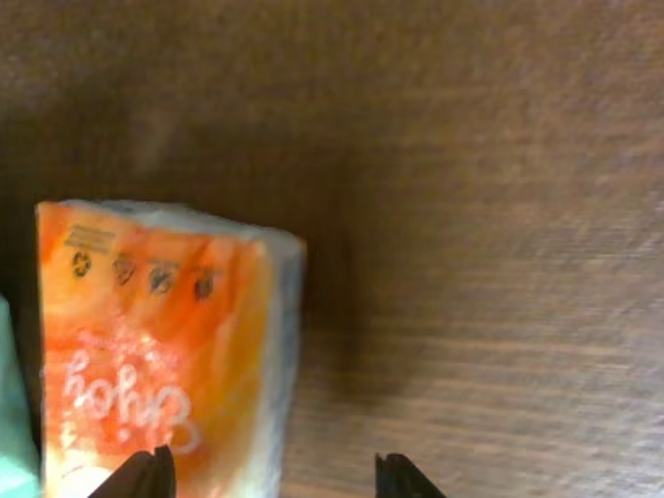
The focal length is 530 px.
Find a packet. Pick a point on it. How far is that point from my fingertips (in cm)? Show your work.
Where the fingertips would meet: at (260, 483), depth ≈ 9.5 cm
Packet: at (171, 283), depth ≈ 9.3 cm
Forward = object depth - fingertip depth = 9.3 - 9.5 = -0.2 cm
Right of the fingertips ≈ -1.6 cm
Down from the fingertips ≈ -3.6 cm
Straight-line distance = √(forward² + right² + down²) = √((-0.2)² + (-1.6)² + (-3.6)²) = 3.9 cm
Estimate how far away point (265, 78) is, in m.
0.108
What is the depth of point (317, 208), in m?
0.109
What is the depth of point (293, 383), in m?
0.118
